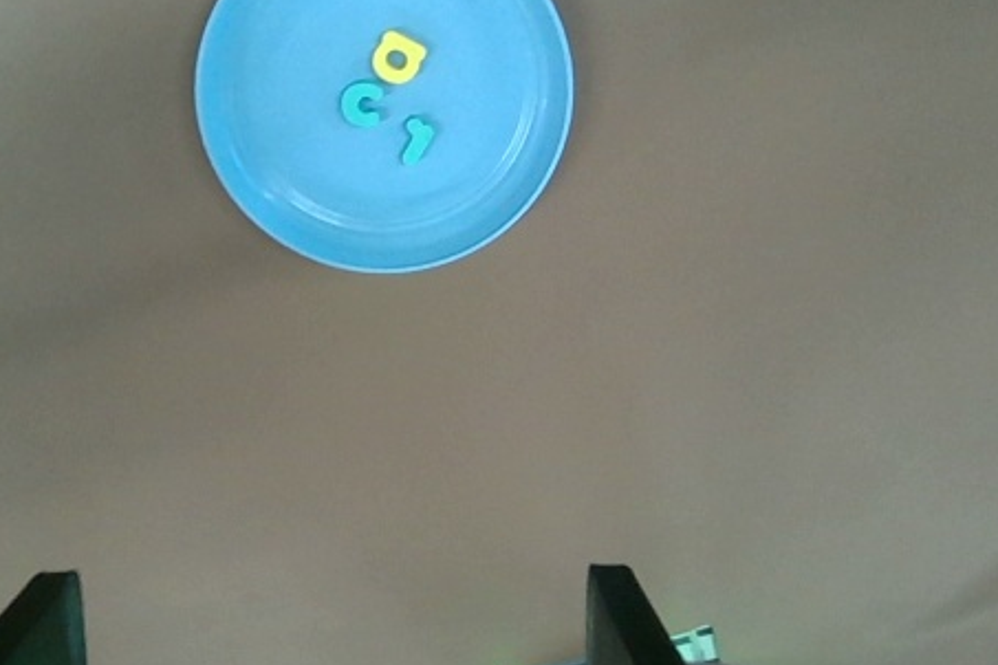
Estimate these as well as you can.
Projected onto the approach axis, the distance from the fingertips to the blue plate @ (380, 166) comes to 33 cm.
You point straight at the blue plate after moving 0 cm to the right and 9 cm up.
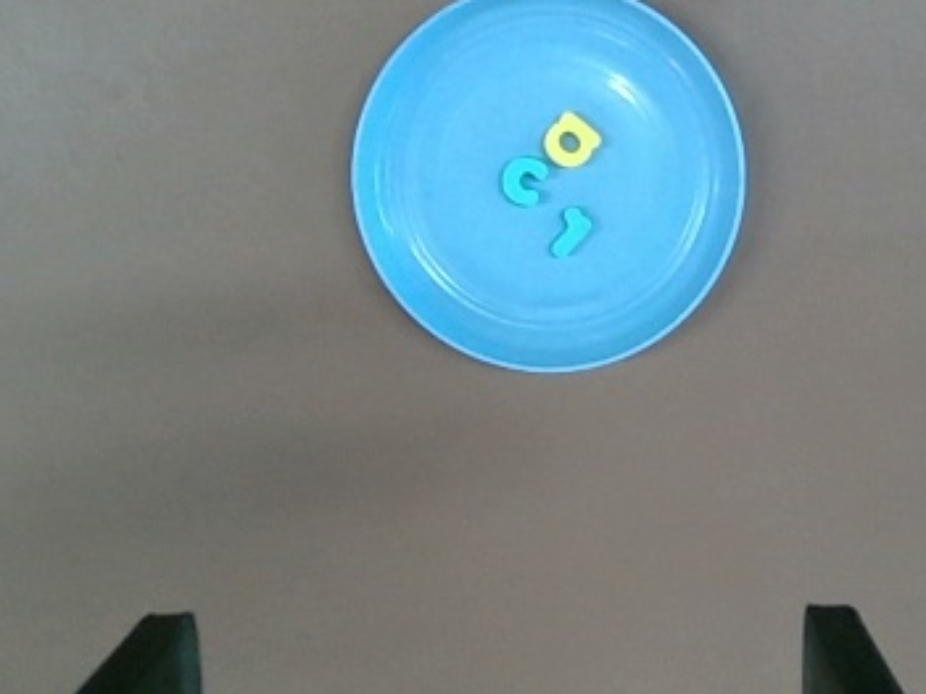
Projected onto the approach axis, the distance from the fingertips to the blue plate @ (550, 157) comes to 37 cm.
